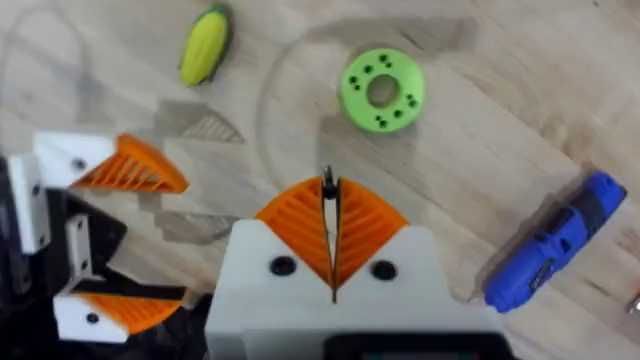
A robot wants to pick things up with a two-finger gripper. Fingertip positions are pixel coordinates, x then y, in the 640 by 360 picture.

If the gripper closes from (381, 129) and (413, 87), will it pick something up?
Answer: No

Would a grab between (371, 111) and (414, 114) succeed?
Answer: No

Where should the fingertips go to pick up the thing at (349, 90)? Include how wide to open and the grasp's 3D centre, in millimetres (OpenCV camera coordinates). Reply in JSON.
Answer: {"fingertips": [[404, 45], [405, 128]], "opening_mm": 90, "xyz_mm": [89, -96, 405]}

